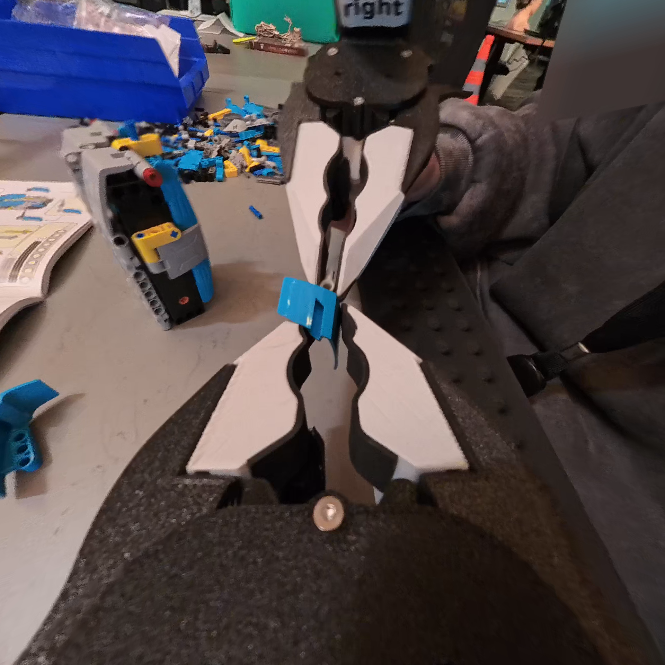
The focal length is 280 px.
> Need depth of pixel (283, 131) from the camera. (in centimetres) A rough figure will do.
16cm
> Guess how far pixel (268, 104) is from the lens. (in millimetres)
572mm
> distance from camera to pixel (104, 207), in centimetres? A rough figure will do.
14cm
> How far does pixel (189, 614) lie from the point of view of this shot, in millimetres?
40mm
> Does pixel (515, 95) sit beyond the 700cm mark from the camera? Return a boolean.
false
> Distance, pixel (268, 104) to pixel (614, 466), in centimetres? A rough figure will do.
75cm
